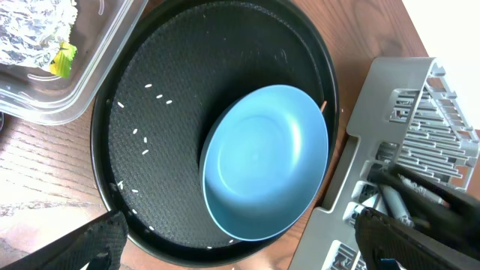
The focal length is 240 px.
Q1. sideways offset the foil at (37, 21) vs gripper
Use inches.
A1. Around 6.1 inches to the left.

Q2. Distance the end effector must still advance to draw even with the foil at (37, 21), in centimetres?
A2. 13.3 centimetres ahead.

